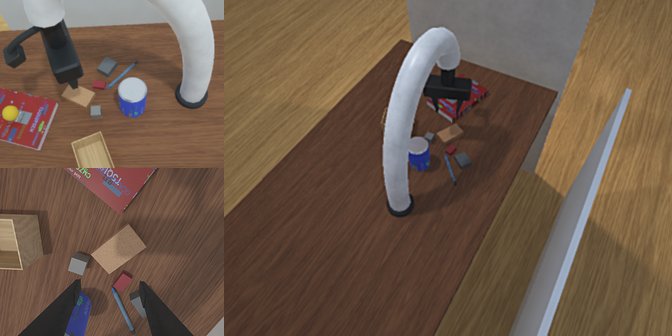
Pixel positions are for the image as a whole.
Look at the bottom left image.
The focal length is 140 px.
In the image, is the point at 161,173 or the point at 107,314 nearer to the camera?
the point at 161,173

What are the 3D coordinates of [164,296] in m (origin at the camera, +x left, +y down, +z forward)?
(-0.114, 0.095, 0.304)

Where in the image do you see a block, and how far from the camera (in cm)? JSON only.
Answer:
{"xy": [78, 263], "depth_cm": 25.6}

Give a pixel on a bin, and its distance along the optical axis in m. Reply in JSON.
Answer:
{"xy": [23, 240], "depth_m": 0.222}

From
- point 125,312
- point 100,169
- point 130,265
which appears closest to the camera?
point 100,169

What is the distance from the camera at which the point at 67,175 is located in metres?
0.23

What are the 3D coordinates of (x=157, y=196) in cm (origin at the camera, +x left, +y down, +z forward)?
(-7.6, -9.3, 23.8)

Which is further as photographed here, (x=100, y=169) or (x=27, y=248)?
(x=27, y=248)

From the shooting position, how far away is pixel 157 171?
0.741 ft

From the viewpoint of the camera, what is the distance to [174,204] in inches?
9.50

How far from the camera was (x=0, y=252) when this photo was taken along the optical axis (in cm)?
28.3

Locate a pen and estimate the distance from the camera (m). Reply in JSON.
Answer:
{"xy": [123, 310], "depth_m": 0.312}

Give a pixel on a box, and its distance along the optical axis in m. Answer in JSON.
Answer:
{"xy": [118, 249], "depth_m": 0.251}

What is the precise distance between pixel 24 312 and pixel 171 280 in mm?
345

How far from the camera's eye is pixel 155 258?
0.906ft

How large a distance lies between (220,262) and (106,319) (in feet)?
0.89

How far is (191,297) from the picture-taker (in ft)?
0.99

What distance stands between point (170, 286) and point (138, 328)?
135 mm

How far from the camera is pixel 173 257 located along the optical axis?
0.27 meters

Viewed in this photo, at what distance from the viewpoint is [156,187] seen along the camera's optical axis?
233mm

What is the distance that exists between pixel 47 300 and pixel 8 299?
9.1 cm
